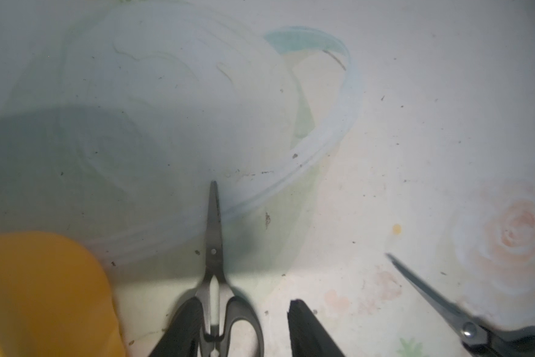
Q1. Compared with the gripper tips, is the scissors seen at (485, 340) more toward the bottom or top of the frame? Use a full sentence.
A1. The scissors seen at (485, 340) is nearer the bottom of the frame than the gripper tips.

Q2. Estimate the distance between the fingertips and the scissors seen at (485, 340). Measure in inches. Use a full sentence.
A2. The scissors seen at (485, 340) lie roughly 7 inches from the fingertips.

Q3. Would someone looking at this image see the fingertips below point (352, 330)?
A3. No.

